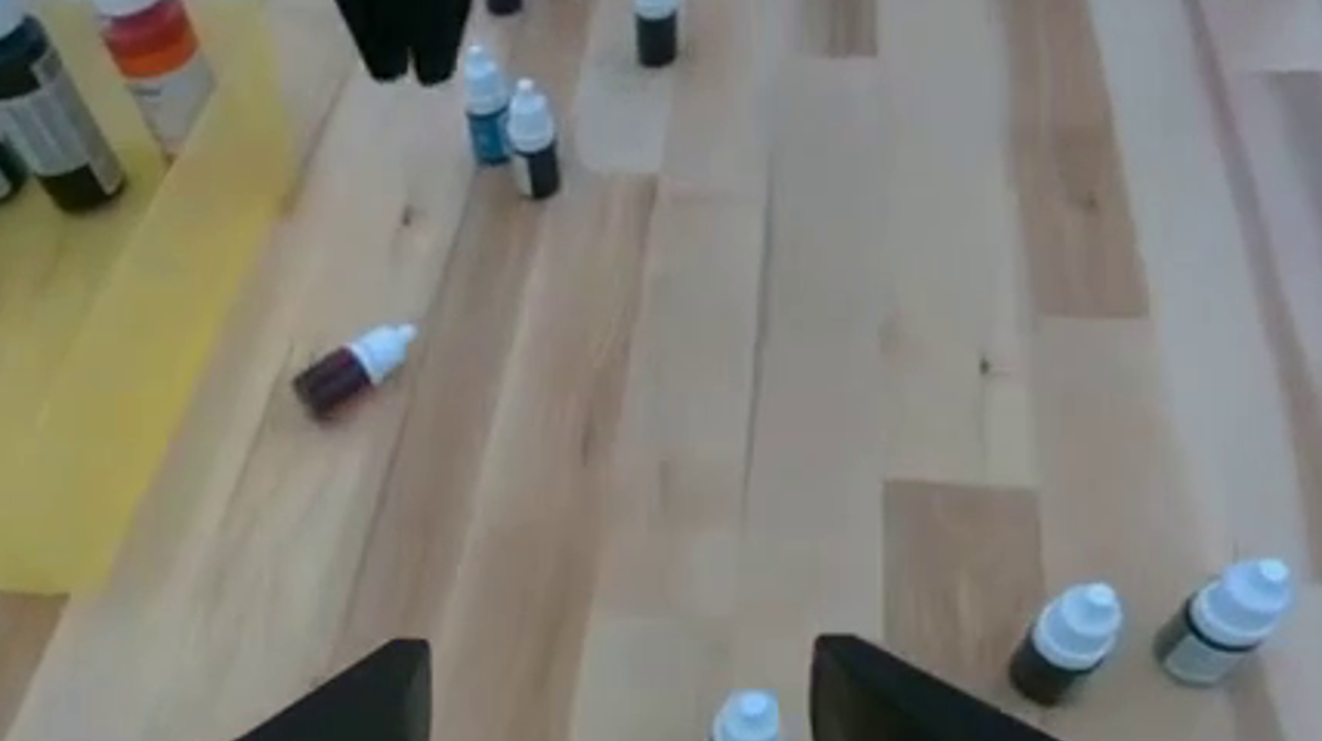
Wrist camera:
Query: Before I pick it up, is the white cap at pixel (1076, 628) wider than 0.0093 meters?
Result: Yes.
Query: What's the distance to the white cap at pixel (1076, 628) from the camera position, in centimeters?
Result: The camera is 25 centimeters from the white cap at pixel (1076, 628).
